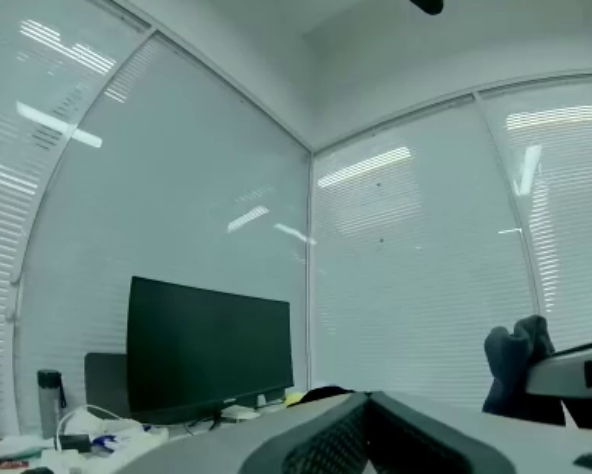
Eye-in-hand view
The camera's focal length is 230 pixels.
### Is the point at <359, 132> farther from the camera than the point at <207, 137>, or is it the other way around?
the point at <359, 132>

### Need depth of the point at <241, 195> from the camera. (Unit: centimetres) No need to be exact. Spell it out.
one hundred twenty-three centimetres

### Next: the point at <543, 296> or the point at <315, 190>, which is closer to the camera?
the point at <543, 296>

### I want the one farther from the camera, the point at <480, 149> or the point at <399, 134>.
the point at <399, 134>

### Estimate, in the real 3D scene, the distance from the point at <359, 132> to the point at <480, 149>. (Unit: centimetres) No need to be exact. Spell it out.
eighty-three centimetres

